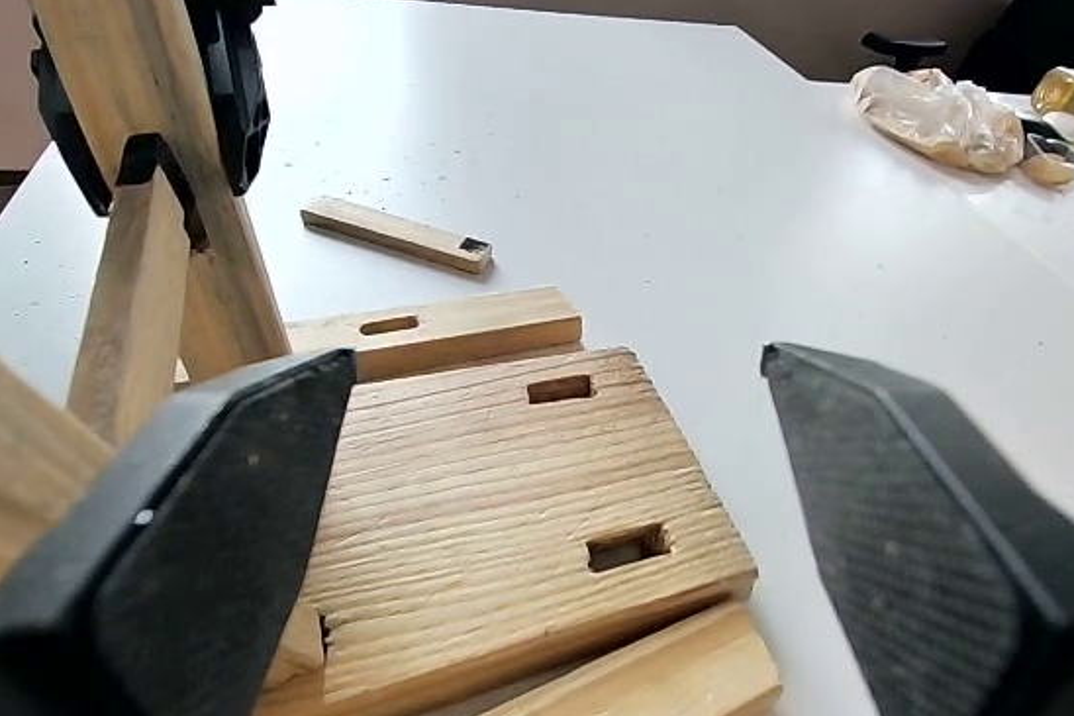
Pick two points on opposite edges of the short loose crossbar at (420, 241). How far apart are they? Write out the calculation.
Real size ≈ 13.1 cm
Opposite edges: (305, 208), (493, 263)
Size in the image = √((493 - 305)² + (263 - 208)²) = 196 px
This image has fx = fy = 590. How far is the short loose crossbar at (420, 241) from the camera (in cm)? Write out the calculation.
Distance from the camera = focal length · real size / size in the image = 590 · 13.1 / 196 = 39.4 cm
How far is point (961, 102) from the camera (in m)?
0.63
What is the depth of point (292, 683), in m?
0.18
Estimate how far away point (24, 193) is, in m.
0.38
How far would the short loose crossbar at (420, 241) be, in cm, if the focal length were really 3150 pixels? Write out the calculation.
Distance from the camera = focal length · real size / size in the image = 3150 · 13.1 / 196 = 210.5 cm
